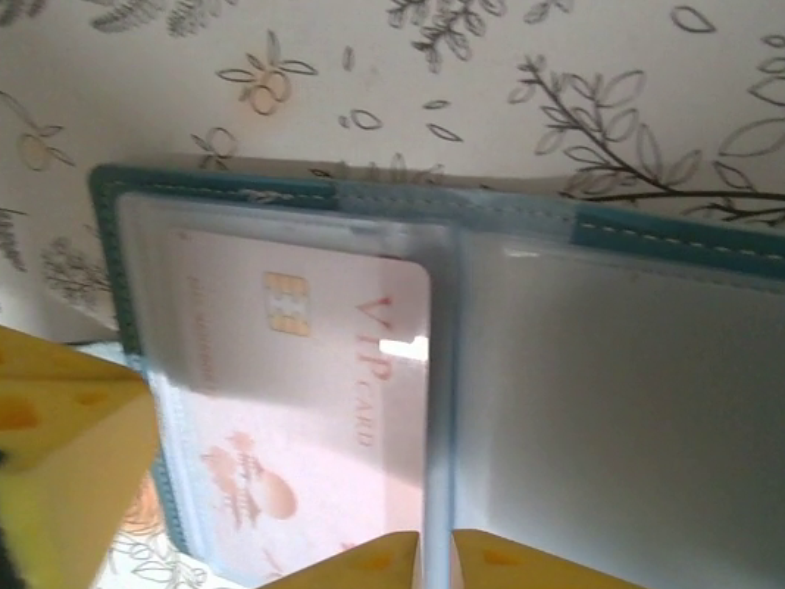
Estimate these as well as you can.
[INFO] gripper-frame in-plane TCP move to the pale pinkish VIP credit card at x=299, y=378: 2.6 centimetres left, 1.8 centimetres up
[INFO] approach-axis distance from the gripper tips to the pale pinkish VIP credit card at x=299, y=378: 2.8 centimetres
